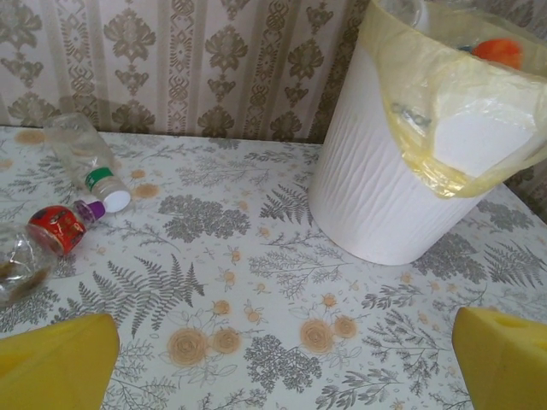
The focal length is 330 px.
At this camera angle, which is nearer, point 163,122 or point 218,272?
point 218,272

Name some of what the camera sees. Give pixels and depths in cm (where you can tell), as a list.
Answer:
- red-labelled bottle (51,231): 35.0 cm
- small purple cap (99,208): 40.4 cm
- bin (376,196): 41.5 cm
- clear white-capped bottle (86,157)

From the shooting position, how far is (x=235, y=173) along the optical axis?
0.563 m

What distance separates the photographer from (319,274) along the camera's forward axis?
0.456 m

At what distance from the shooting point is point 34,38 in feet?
1.456

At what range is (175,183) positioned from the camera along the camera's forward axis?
512 millimetres

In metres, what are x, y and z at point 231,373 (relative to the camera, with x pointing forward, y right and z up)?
(0.339, -0.046, -0.172)

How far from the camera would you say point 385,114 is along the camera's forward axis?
0.353 m

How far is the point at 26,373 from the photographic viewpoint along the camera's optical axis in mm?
64

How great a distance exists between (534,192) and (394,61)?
68.3cm

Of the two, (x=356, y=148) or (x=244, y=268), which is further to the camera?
(x=244, y=268)

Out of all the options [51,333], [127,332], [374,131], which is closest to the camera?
[51,333]

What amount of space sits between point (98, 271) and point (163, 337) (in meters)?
0.112

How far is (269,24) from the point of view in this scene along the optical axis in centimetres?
52.0

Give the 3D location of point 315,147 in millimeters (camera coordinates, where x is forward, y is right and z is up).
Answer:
(688, 81, 120)

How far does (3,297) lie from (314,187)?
0.404 metres

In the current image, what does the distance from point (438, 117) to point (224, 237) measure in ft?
0.981

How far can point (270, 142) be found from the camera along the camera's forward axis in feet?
2.162
